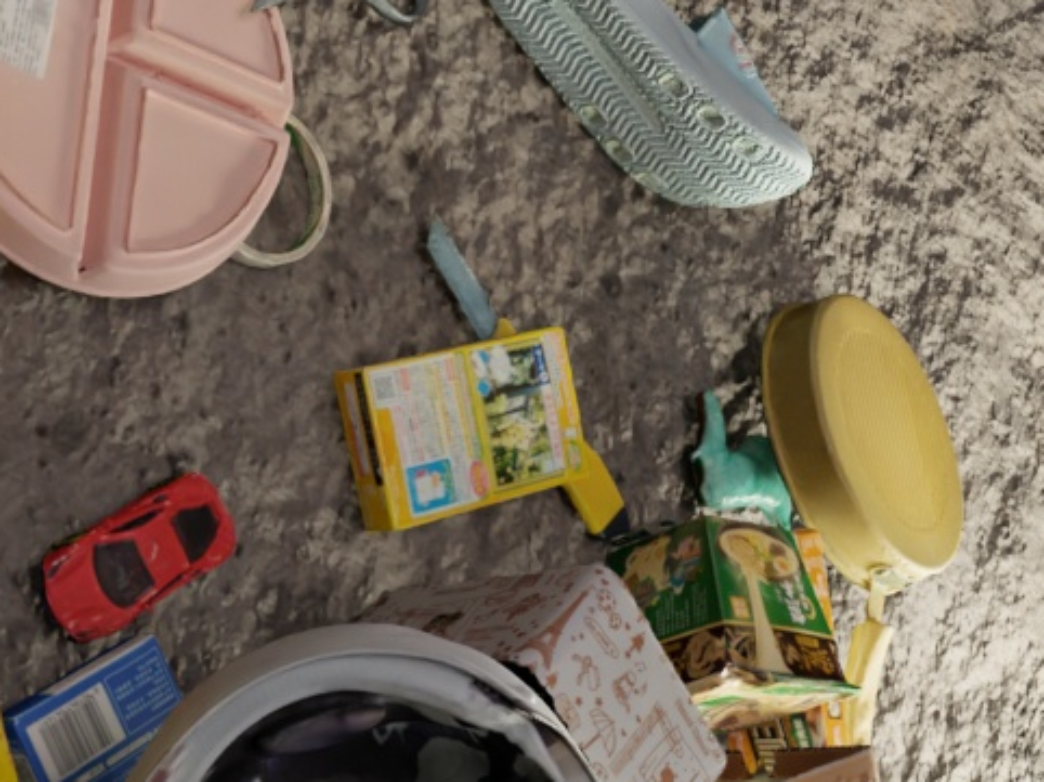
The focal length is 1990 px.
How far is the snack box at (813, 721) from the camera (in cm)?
119.7
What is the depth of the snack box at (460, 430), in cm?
106.7
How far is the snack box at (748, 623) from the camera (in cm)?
114.7
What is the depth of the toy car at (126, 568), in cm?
92.6
